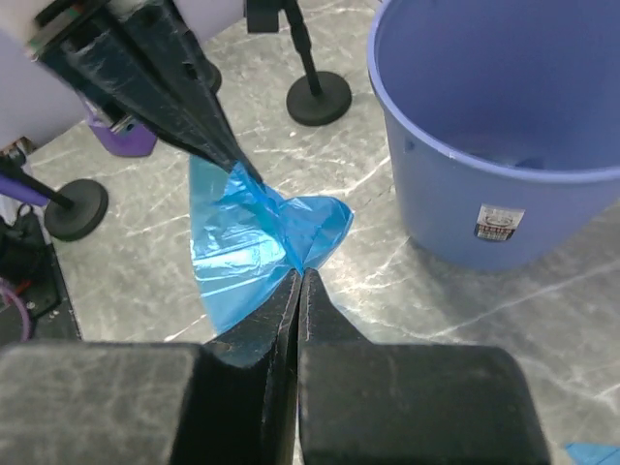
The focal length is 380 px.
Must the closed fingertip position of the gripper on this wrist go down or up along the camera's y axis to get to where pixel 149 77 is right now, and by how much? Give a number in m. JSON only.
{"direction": "up", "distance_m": 0.098}

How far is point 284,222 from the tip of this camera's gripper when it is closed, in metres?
0.062

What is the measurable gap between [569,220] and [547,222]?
19 millimetres

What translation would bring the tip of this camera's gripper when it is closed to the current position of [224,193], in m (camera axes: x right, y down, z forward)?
(-0.053, -0.042, 0.090)

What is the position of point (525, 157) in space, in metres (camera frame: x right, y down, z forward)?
(0.276, -0.097, 0.500)

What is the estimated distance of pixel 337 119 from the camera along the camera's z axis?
0.619 m

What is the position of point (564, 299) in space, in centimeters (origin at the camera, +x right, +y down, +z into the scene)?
(29.1, 8.2, 44.4)

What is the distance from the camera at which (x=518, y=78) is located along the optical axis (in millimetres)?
419

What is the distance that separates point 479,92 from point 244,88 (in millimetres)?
416

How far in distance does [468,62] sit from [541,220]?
8.29 inches

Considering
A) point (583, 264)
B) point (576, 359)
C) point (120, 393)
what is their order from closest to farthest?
1. point (120, 393)
2. point (576, 359)
3. point (583, 264)

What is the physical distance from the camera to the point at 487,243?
1.143 feet

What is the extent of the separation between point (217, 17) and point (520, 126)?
0.624 m

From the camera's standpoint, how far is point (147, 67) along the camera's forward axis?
0.644 ft

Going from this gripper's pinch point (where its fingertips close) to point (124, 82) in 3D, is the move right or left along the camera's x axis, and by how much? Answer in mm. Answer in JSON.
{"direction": "left", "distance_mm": 91}

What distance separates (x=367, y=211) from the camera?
54.2cm

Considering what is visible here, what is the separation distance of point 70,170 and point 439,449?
2.705 feet

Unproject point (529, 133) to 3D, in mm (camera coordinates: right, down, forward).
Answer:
(268, -123, 476)

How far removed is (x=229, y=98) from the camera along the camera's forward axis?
27.12 inches

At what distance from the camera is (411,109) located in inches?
16.60

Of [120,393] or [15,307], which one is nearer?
[120,393]

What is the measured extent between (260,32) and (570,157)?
40.8cm

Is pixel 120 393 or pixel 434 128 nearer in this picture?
pixel 120 393

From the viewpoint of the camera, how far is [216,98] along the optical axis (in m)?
0.227

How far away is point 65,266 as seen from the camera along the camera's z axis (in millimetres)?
610

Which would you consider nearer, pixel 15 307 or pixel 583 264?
pixel 583 264

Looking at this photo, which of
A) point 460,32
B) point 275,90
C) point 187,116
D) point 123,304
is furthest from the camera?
point 275,90
